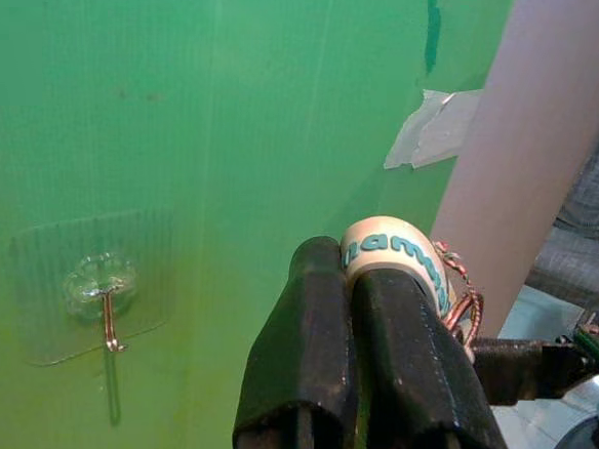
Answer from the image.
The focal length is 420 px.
Question: Compare the depth of the spot at pixel 410,60 and the spot at pixel 262,96. Which is farther?
Answer: The farther one is the spot at pixel 410,60.

Question: Compare the depth of the spot at pixel 398,128 and the spot at pixel 144,172. Which is farther?
Answer: The farther one is the spot at pixel 398,128.

Question: Compare the depth of the spot at pixel 128,293 and the spot at pixel 332,251. Which is farther?
Answer: The farther one is the spot at pixel 128,293.

Question: Camera-to-spot at pixel 27,388 range?
Answer: About 16 cm from the camera.

